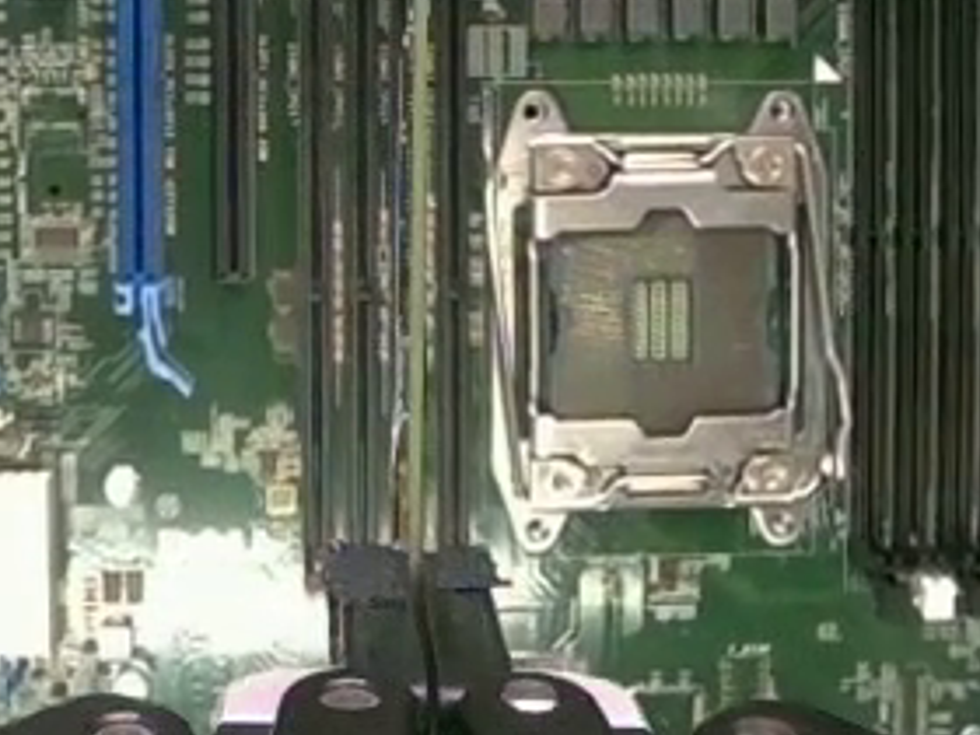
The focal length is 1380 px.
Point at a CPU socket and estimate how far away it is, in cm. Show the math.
Location: (673, 376)
Endpoints: (663, 135), (670, 506)
Apparent size = sqrt((670 - 663)^2 + (506 - 135)^2) = 371 px
Actual size ≈ 8.3 cm
Distance = focal length * actual size / apparent size = 1380 * 8.3 / 371 = 30.9 cm
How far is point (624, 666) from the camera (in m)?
0.312
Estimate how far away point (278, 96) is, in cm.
30.7
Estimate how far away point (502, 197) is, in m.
0.307
